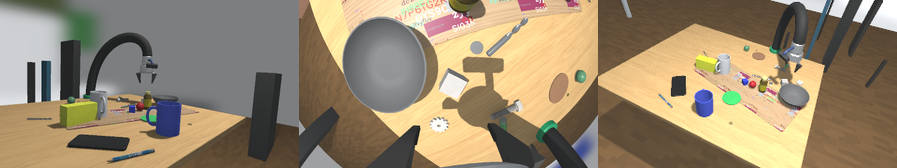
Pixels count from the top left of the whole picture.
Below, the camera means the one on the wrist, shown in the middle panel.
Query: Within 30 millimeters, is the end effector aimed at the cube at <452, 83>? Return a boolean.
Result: True
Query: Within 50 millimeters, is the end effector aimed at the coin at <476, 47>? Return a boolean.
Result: False
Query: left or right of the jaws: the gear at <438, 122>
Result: Left.
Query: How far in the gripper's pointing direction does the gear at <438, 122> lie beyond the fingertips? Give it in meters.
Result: 0.124 meters.
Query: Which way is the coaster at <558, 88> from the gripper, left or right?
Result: Right.
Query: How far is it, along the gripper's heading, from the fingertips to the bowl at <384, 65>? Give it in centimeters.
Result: 12.3 centimeters.
